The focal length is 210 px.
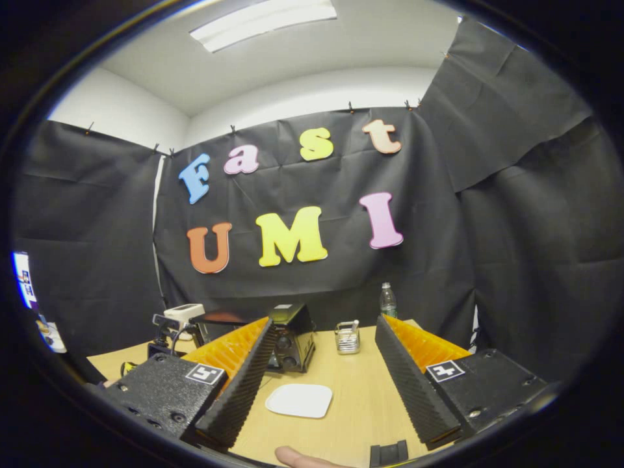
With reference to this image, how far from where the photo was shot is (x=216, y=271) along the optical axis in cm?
109.0

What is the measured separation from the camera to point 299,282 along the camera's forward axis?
1.01m

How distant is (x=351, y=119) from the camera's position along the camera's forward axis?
119.4 cm

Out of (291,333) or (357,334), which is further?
(357,334)

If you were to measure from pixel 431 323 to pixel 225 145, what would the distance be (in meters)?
1.79

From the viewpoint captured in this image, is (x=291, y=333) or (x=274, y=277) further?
(x=274, y=277)

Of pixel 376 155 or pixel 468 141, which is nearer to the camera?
pixel 468 141

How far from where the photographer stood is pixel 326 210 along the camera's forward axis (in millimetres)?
1077

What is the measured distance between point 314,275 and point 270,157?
0.84 meters

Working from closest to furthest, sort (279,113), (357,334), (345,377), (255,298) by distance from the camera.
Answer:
1. (345,377)
2. (357,334)
3. (255,298)
4. (279,113)

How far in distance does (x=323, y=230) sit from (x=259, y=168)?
0.60m

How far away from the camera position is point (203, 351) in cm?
8.9

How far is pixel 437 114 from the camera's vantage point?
2.933 ft

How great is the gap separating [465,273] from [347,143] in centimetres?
106.8

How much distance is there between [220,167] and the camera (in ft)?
4.12

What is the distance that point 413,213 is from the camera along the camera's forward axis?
0.99 metres

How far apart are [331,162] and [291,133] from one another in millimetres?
389

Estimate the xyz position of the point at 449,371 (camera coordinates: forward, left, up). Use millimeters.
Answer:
(57, -59, -68)

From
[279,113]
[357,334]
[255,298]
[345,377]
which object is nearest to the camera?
[345,377]

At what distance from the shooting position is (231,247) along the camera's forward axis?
43.54 inches

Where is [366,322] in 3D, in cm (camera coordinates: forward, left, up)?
(90.4, -26.2, -48.6)

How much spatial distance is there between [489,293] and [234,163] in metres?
1.66

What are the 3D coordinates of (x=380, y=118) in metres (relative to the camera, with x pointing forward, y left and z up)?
(1.154, -0.448, 0.883)
